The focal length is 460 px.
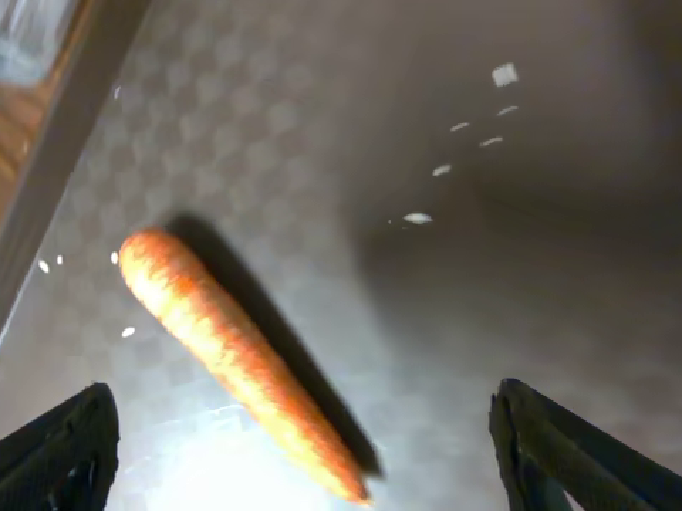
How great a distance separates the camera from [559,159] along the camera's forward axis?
0.164 meters

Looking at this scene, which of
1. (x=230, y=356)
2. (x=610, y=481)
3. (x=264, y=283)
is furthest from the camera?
(x=264, y=283)

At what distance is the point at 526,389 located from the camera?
9.1cm

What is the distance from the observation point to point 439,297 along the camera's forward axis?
169mm

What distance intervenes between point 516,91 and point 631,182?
4.8 centimetres

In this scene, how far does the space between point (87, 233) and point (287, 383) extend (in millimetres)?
114

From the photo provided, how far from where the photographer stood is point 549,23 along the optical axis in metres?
0.166

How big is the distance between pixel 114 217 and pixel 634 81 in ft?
0.665

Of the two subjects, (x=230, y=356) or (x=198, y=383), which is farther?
(x=198, y=383)

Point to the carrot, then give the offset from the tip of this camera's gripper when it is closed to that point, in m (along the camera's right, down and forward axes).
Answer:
(236, 361), offset (-0.027, 0.003, 0.064)

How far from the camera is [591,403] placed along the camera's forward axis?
160mm

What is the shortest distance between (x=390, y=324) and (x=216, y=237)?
0.077 m

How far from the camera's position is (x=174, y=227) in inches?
7.40

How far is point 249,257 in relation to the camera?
0.596 ft

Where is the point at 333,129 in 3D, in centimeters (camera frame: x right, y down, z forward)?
(-0.3, -4.8, 17.8)

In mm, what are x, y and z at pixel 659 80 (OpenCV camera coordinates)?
(103, -57, 160)

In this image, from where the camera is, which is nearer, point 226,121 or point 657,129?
point 657,129

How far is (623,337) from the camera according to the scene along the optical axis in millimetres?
159
